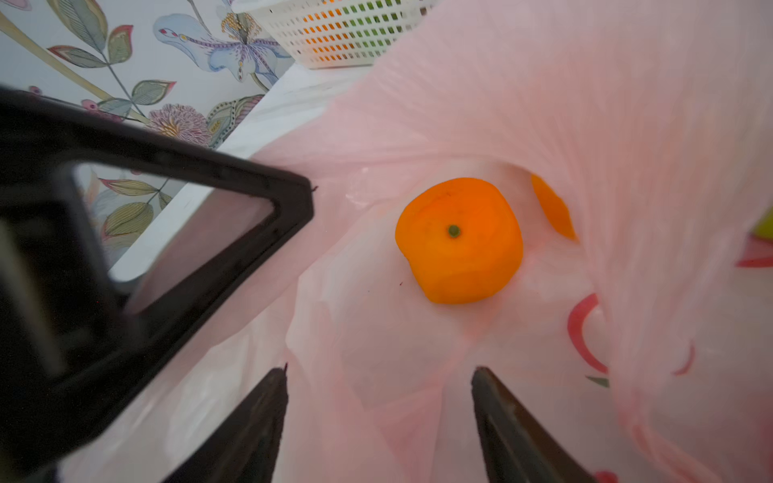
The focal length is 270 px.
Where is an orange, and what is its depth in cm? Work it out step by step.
Pixel: (457, 234)
Opposite edges: (411, 268), (513, 213)
Size in pixels = sqrt((513 - 411)^2 + (268 - 213)^2) = 116 px
Actual size: about 6.8 cm
Depth = focal length * actual size / size in pixels = 270 * 6.8 / 116 = 15.8 cm
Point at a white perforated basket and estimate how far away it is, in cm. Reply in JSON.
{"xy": [328, 32], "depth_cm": 32.5}
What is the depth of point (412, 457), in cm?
15.3
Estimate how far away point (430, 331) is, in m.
0.179
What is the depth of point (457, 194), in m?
0.167
